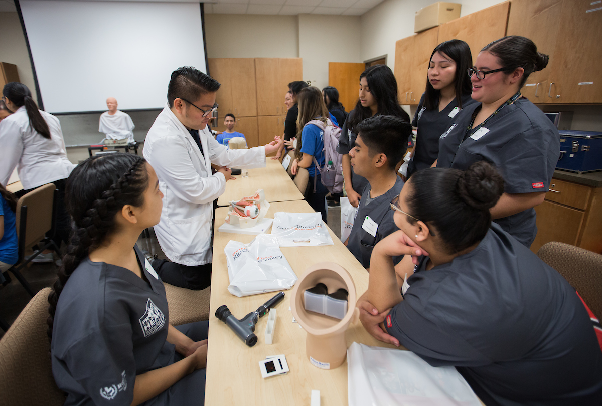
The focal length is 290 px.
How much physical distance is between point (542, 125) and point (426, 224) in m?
0.83

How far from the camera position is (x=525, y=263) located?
715 mm

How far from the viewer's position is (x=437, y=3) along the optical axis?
360 cm

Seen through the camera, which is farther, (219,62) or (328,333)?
(219,62)

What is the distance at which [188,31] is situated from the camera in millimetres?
5016

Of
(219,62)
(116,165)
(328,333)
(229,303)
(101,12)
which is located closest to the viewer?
(328,333)

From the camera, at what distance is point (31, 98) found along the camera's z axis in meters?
2.47

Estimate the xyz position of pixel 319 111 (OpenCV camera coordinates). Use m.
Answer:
(0.17, -0.85, 2.73)

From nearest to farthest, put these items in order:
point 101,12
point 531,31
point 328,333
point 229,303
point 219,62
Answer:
point 328,333
point 229,303
point 531,31
point 101,12
point 219,62

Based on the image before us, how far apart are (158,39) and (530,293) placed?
5.97 meters

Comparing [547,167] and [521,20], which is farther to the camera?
[521,20]

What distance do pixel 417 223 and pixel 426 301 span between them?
0.20 m

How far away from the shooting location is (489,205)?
698mm

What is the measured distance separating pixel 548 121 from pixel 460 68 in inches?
25.3

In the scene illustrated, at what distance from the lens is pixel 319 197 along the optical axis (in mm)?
2809

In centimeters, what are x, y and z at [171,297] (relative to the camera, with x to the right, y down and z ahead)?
(-69, 51, 158)

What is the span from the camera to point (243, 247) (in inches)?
54.4

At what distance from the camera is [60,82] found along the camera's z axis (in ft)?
15.8

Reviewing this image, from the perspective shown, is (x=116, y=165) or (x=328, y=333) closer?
(x=328, y=333)

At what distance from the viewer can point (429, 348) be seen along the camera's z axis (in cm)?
72

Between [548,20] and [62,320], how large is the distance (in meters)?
3.63

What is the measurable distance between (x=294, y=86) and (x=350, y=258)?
102 inches

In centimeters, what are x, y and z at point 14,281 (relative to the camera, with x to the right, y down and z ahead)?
(-256, 70, 263)
